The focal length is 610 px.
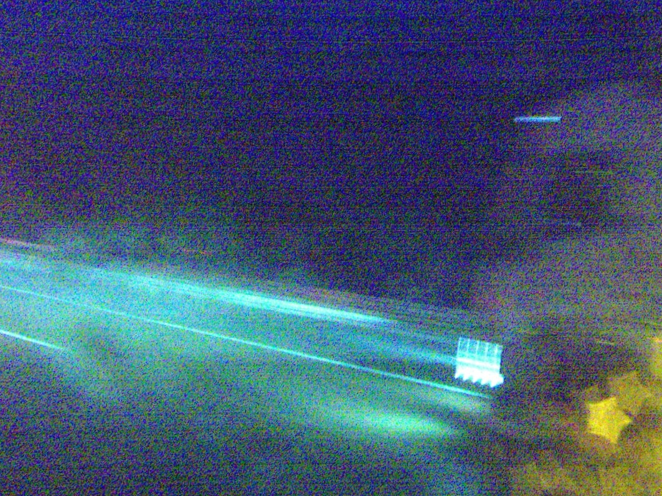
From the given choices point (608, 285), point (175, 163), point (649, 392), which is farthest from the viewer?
point (175, 163)

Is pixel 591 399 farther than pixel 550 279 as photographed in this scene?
No

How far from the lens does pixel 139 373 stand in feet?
25.4

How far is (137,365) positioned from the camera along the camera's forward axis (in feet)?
27.5

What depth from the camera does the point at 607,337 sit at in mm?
5257

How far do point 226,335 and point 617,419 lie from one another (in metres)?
8.99

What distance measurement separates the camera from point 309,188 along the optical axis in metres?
38.7

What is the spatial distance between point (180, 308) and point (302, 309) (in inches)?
189

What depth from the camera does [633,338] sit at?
514cm

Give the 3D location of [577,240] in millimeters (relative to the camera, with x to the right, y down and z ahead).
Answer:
(2262, -70, 5463)

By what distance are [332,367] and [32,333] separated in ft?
15.1

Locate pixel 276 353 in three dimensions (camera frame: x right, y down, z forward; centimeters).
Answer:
(-97, 186, 1121)

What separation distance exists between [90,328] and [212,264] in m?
21.2

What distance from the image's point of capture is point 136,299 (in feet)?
64.1

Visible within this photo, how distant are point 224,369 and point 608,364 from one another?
543cm

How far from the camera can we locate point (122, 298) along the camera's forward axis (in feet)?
64.9

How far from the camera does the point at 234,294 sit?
16.9m

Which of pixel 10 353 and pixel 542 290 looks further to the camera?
pixel 10 353

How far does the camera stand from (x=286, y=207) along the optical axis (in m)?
41.5

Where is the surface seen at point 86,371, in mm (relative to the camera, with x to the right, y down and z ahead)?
(-2892, 1429, 7560)

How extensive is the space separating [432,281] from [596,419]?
20135 millimetres

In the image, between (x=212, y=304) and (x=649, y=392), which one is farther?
(x=212, y=304)

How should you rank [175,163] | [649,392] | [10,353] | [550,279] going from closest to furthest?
1. [649,392]
2. [550,279]
3. [10,353]
4. [175,163]
